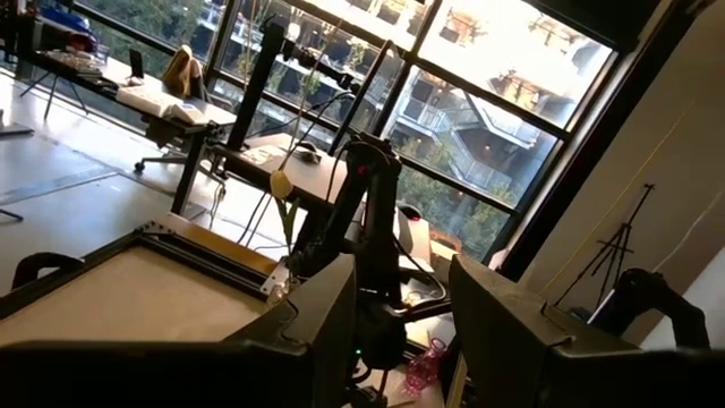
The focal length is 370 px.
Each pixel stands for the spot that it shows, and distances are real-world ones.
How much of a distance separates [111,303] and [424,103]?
10.110ft

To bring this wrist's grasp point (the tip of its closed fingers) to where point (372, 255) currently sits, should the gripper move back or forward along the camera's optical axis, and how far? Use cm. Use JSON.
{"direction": "forward", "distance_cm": 44.6}

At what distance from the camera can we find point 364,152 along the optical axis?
65.6 centimetres

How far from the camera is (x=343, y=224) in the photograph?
729 millimetres

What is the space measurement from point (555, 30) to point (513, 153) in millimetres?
1062

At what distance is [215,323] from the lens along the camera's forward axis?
67.1 centimetres

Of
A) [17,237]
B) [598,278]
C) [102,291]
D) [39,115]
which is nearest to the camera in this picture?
[102,291]

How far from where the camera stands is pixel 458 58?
3.148 metres

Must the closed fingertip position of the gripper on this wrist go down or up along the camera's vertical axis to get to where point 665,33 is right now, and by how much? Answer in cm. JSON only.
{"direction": "up", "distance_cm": 29.7}

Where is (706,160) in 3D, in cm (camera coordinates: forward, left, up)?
(287.1, -268.7, 37.3)

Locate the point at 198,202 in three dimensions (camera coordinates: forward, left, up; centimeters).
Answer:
(265.4, 121.2, 3.8)

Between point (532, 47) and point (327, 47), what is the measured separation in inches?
68.41

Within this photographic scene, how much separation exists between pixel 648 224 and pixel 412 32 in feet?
8.541

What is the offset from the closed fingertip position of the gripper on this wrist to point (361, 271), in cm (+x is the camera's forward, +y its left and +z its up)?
(44.4, 1.6, -7.7)

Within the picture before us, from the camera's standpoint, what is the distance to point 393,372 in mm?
774

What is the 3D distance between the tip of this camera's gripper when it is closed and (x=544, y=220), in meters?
0.662

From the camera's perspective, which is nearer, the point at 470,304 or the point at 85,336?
the point at 470,304

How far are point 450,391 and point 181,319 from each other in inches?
21.49

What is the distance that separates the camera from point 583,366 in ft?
0.160

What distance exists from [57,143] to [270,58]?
8.129ft

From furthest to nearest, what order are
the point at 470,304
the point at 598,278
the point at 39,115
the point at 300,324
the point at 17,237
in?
the point at 598,278 > the point at 39,115 > the point at 17,237 > the point at 470,304 > the point at 300,324

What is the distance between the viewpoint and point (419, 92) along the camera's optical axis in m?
3.291

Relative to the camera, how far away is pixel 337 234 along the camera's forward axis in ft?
2.427

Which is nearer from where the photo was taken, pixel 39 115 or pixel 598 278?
pixel 39 115

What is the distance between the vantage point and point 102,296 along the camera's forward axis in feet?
2.001

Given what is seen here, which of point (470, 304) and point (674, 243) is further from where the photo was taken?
point (674, 243)

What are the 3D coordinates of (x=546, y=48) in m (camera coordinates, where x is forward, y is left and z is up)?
(3.068, -1.521, 1.342)
